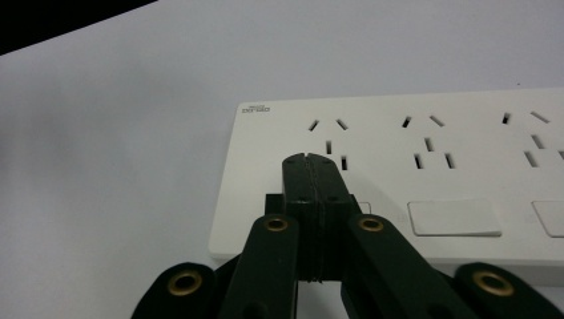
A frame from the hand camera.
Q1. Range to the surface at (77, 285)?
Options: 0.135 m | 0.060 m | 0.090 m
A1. 0.135 m

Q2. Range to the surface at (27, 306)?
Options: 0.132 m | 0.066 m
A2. 0.132 m

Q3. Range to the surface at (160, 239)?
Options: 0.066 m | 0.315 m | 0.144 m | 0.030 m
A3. 0.144 m

